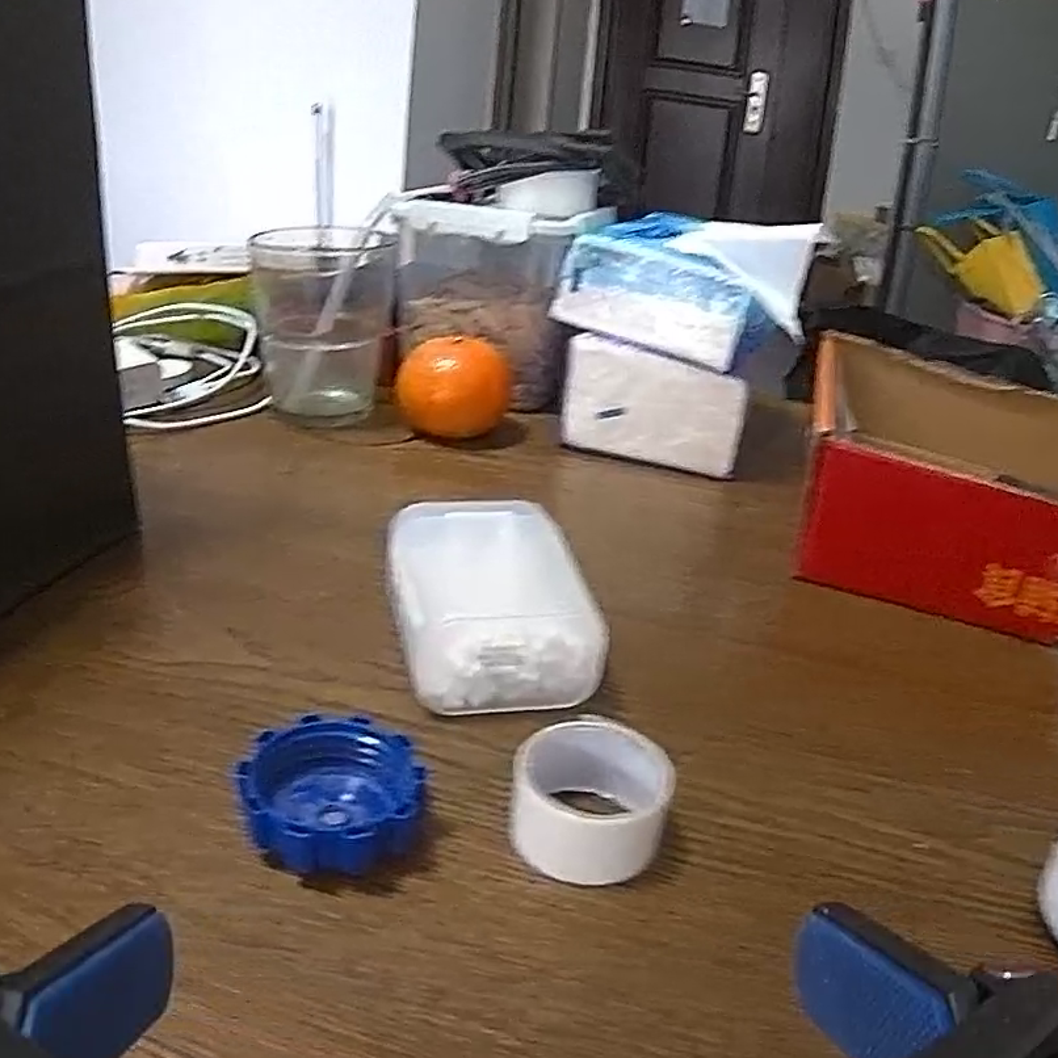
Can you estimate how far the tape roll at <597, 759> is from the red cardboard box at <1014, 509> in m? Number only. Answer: 0.233
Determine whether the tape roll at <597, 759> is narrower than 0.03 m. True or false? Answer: False
